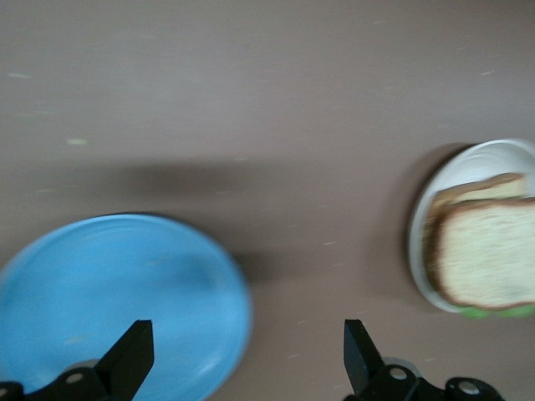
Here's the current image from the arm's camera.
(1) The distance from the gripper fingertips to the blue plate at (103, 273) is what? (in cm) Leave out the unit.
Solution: 17.1
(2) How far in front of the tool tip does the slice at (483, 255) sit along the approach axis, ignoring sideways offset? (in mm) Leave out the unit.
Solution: 198
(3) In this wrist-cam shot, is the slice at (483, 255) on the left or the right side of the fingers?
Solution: right
